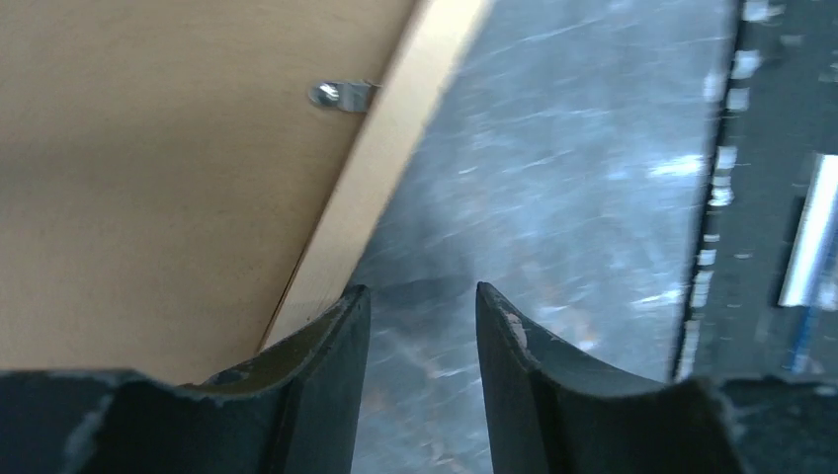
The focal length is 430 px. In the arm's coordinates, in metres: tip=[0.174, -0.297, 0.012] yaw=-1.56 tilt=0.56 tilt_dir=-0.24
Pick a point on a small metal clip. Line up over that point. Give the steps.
Small metal clip: pixel (344, 96)
Where the gripper would land: (417, 284)
Offset right in the image: about -0.021 m
Offset up in the image: about 0.065 m
Image right, in the arm's axes = (cos(yaw), sin(yaw)) = (cos(-1.56), sin(-1.56)) = (0.011, -1.000)
Image up, in the arm's axes = (-sin(yaw), cos(yaw)) = (1.000, 0.011)
Move = offset right * image right + offset up * image up = -0.021 * (0.011, -1.000) + 0.065 * (1.000, 0.011) = (0.065, 0.022) m
New position = tip + move = (0.174, -0.297) + (0.065, 0.022) = (0.239, -0.275) m
Distance to move = sqrt(0.065^2 + 0.022^2) = 0.069 m
Lined up before the move (within 0.02 m)? 0.069 >= 0.02, so no
